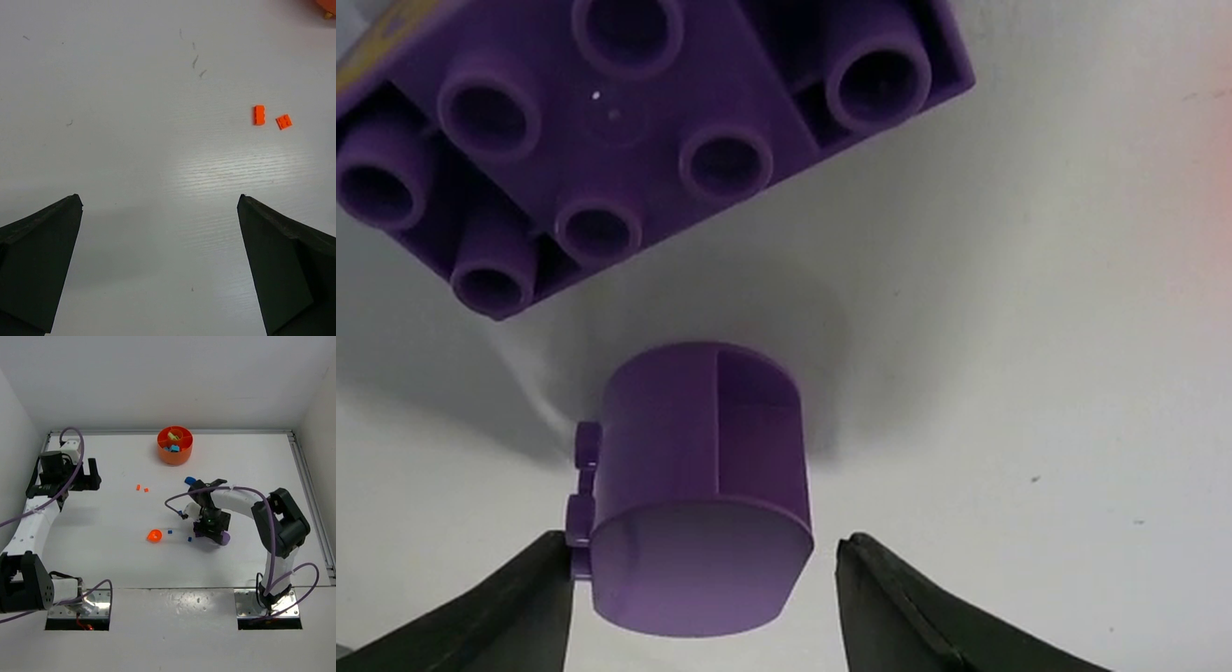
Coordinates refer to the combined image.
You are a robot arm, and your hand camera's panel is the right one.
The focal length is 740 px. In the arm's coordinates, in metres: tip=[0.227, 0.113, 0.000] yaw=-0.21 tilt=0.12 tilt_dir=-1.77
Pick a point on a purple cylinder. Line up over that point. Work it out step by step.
Purple cylinder: at (700, 473)
Where the gripper would land: (703, 541)
Gap right in the picture ≈ -0.001 m
Gap up in the picture ≈ 0.038 m
Picture right, in the arm's axes = (cos(yaw), sin(yaw)) = (cos(-0.21), sin(-0.21)) = (0.978, -0.208)
Picture up, in the arm's axes = (-sin(yaw), cos(yaw)) = (0.208, 0.978)
Move = gap right × picture right + gap up × picture up = -0.001 × (0.978, -0.208) + 0.038 × (0.208, 0.978) = (0.007, 0.037) m
Goal = tip + move = (0.227, 0.113) + (0.007, 0.037) = (0.234, 0.150) m
Distance to move = √(0.007² + 0.037²) = 0.038 m
Lined up before the move (within 0.02 m)? 0.038 ≥ 0.02, so no
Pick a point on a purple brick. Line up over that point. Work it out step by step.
Purple brick: at (639, 118)
Where the gripper would land: (703, 541)
Gap right in the picture ≈ -0.006 m
Gap up in the picture ≈ 0.094 m
Picture right, in the arm's axes = (cos(yaw), sin(yaw)) = (cos(-0.21), sin(-0.21)) = (0.978, -0.208)
Picture up, in the arm's axes = (-sin(yaw), cos(yaw)) = (0.208, 0.978)
Move = gap right × picture right + gap up × picture up = -0.006 × (0.978, -0.208) + 0.094 × (0.208, 0.978) = (0.014, 0.093) m
Goal = tip + move = (0.227, 0.113) + (0.014, 0.093) = (0.241, 0.206) m
Distance to move = √(0.014² + 0.093²) = 0.094 m
Lined up before the move (within 0.02 m)? 0.094 ≥ 0.02, so no
